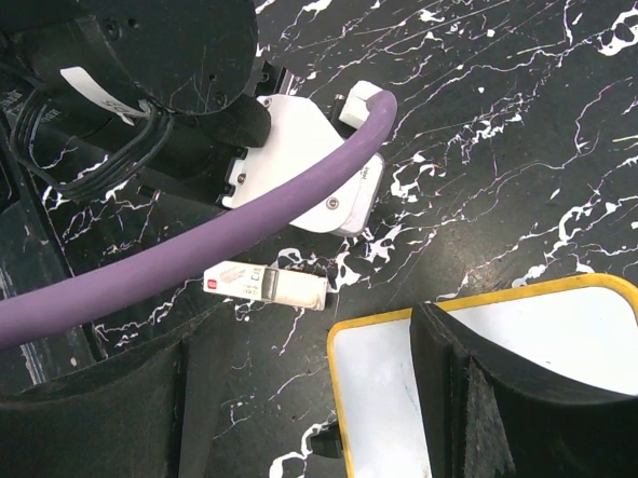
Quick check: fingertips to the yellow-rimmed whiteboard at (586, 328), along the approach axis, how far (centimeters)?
1.5 cm
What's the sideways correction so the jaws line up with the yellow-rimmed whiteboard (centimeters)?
Right by 11.7 cm
